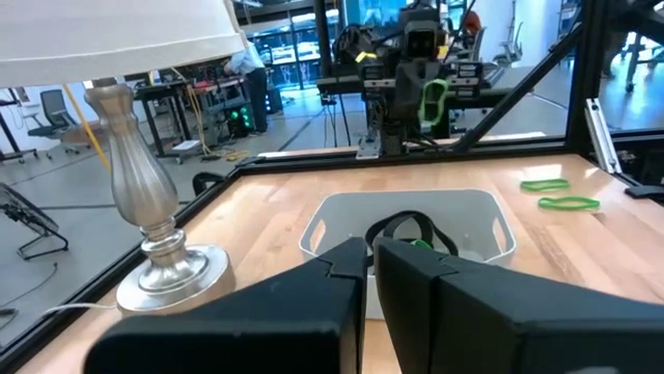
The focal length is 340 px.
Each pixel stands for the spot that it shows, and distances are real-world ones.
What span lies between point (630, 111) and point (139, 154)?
4117mm

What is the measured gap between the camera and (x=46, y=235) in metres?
2.537

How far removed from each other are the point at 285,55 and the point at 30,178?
11.724 feet

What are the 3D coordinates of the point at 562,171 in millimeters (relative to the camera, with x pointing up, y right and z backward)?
(33, 405, -591)

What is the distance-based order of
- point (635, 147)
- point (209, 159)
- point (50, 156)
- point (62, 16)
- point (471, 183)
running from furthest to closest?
point (50, 156)
point (209, 159)
point (635, 147)
point (471, 183)
point (62, 16)

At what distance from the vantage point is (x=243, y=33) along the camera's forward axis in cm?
32.7

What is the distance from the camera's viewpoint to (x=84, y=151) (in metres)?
4.560

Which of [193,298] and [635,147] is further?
[635,147]

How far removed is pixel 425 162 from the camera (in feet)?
2.363

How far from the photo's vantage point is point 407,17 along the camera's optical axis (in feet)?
1.786

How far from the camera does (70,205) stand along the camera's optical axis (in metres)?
3.250

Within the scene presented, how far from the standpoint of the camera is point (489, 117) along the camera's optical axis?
2.238 feet

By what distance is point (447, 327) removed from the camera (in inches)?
2.46

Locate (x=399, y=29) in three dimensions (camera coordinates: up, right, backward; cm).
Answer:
(27.4, 11.1, -57.0)

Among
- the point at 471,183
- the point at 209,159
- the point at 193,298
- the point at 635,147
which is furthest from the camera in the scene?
the point at 209,159

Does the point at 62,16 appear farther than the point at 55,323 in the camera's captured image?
No

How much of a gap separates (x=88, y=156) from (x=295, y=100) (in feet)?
9.999

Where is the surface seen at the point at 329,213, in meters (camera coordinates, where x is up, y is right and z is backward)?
(-0.029, -0.007, -0.419)

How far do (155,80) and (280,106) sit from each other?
1.496 m

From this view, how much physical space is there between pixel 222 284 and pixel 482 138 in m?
0.655

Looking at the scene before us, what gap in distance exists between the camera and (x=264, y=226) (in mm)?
550

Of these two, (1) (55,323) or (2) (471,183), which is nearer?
(1) (55,323)

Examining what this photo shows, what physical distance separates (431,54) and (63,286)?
2.422m
